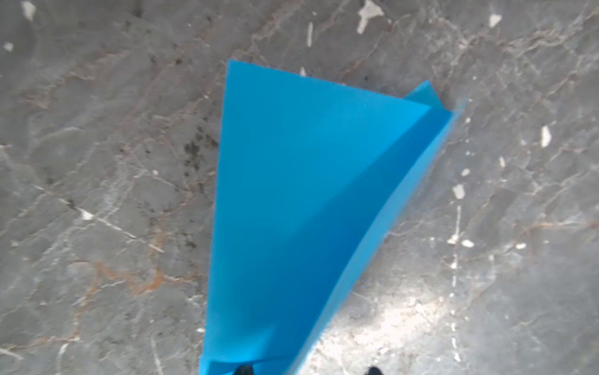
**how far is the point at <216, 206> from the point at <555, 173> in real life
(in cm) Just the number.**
13.6

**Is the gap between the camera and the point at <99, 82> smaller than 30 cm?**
yes

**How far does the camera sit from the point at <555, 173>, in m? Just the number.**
0.112

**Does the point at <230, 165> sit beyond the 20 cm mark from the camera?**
no

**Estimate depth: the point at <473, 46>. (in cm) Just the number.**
11.1

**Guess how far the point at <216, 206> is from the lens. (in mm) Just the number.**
123

